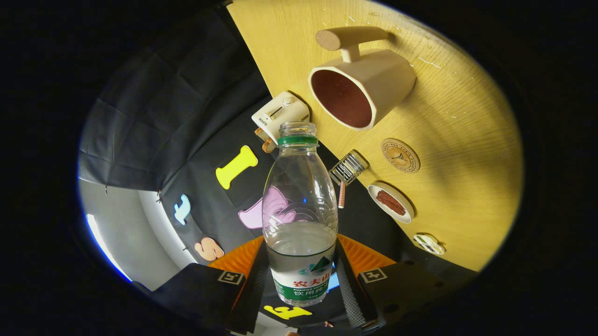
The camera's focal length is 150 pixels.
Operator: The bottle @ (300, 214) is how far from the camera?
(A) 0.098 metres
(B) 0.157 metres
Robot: (A)
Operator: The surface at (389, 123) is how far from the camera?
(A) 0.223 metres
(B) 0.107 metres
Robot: (A)
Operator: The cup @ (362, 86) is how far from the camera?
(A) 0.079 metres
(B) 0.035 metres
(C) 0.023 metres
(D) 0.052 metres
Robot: (A)
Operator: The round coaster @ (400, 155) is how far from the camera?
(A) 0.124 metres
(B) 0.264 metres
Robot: (B)
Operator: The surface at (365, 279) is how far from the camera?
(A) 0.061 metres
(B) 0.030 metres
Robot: (A)
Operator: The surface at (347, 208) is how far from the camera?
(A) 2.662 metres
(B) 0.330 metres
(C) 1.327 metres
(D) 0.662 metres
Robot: (D)
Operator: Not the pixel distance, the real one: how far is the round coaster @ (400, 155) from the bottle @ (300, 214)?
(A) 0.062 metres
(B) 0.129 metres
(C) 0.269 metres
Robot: (C)
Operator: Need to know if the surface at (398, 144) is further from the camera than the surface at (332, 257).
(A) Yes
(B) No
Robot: (A)
